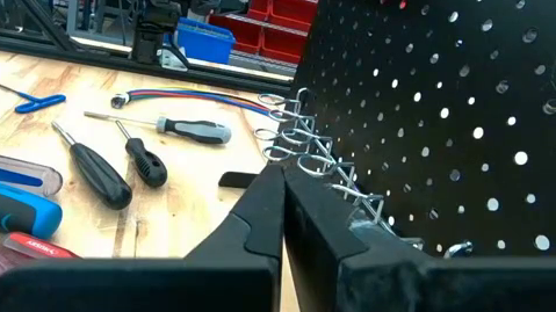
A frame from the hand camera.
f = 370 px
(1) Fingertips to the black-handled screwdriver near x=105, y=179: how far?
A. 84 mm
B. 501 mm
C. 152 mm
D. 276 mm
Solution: D. 276 mm
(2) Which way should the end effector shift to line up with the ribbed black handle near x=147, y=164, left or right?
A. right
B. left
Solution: B. left
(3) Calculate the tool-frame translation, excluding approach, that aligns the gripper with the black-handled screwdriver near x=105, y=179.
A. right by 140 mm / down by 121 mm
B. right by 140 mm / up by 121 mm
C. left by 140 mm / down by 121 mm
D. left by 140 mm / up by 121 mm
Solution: C. left by 140 mm / down by 121 mm
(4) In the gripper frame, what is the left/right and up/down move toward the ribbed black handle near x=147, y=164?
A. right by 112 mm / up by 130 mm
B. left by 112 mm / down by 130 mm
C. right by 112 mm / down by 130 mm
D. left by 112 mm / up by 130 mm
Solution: B. left by 112 mm / down by 130 mm
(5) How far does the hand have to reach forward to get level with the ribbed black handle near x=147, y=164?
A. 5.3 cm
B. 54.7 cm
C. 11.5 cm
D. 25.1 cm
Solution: D. 25.1 cm
